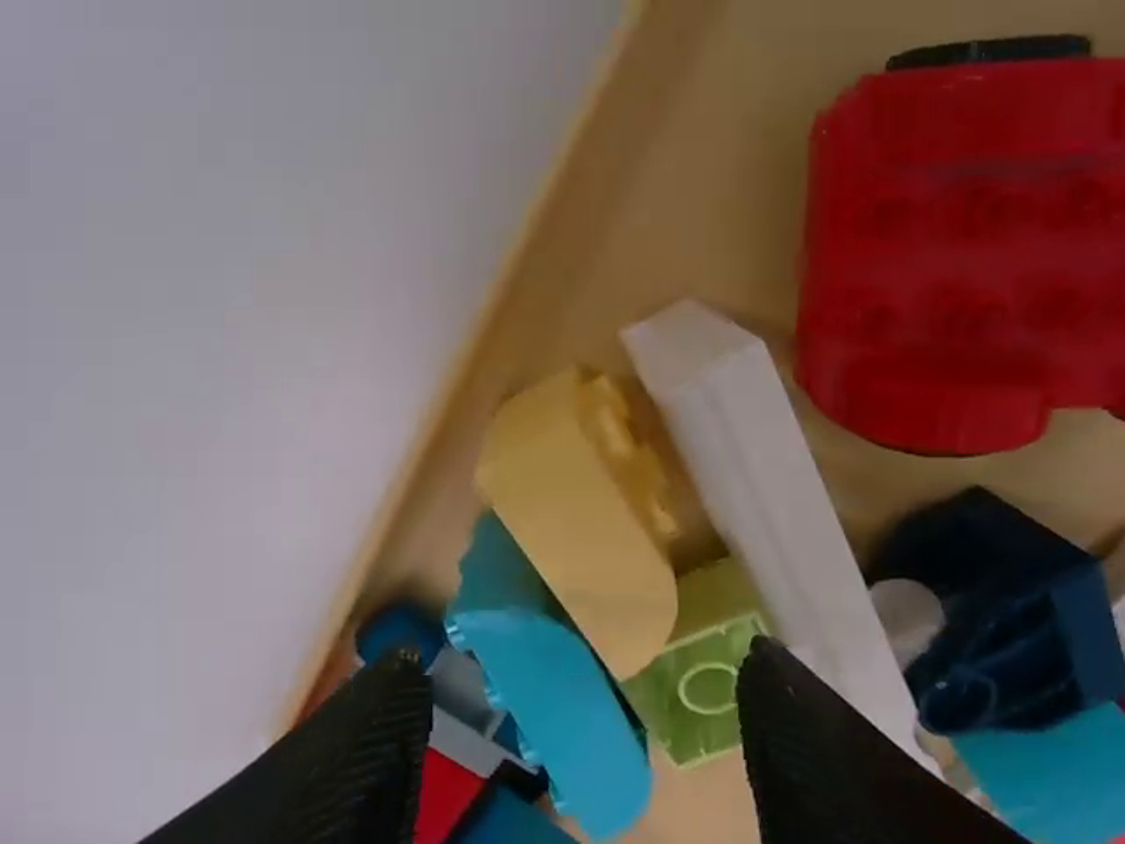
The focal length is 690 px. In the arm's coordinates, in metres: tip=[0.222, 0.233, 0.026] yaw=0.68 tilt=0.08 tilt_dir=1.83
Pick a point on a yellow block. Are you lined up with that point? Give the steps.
Yellow block: pixel (566, 524)
Spot straight below the gripper: (576, 590)
Error right in the picture ≈ -0.001 m
Error up in the picture ≈ 0.013 m
Picture right, in the arm's axes = (cos(yaw), sin(yaw)) = (cos(0.68), sin(0.68)) = (0.778, 0.629)
Picture up, in the arm's axes = (-sin(yaw), cos(yaw)) = (-0.629, 0.778)
Move = error right · picture right + error up · picture up = -0.001 · (0.778, 0.629) + 0.013 · (-0.629, 0.778) = (-0.009, 0.009) m
Target = tip + move = (0.222, 0.233) + (-0.009, 0.009) = (0.213, 0.242) m
Distance to move = √((-0.009)² + 0.009²) = 0.013 m
Lined up (within 0.02 m)? 0.013 < 0.02, so yes
